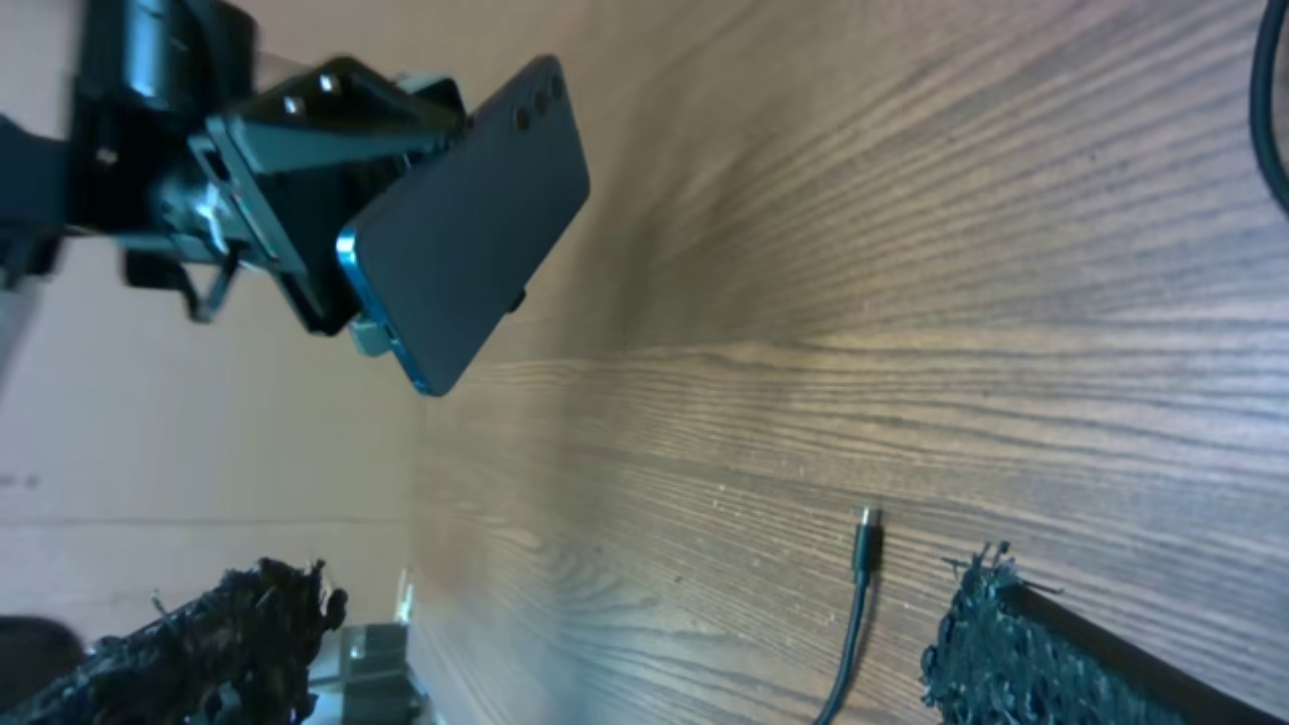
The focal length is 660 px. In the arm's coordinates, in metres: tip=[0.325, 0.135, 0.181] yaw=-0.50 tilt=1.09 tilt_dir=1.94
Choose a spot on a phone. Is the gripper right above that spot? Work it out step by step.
Phone: pixel (446, 244)
Going straight down, the gripper lands at: (1158, 534)
Offset right in the picture: about -0.145 m
Offset up in the picture: about 0.101 m
Picture right, in the arm's axes = (cos(yaw), sin(yaw)) = (cos(-0.50), sin(-0.50)) = (0.878, -0.479)
Picture up, in the arm's axes = (-sin(yaw), cos(yaw)) = (0.479, 0.878)
Move = offset right * picture right + offset up * picture up = -0.145 * (0.878, -0.479) + 0.101 * (0.479, 0.878) = (-0.079, 0.158) m
Target = tip + move = (0.325, 0.135) + (-0.079, 0.158) = (0.246, 0.293) m
Distance to move = sqrt((-0.079)^2 + 0.158^2) = 0.177 m
Lined up (within 0.02 m)? 0.177 >= 0.02, so no
